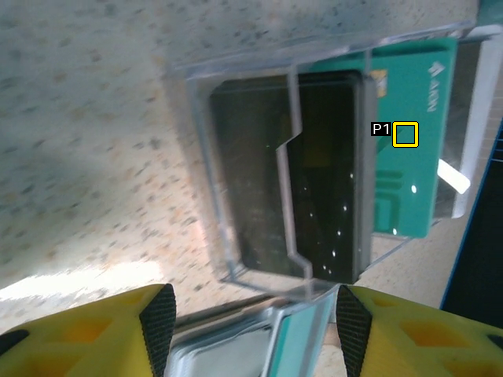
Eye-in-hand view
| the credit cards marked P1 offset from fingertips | 0.063 metres to the right; 0.034 metres up; 0.060 metres forward |
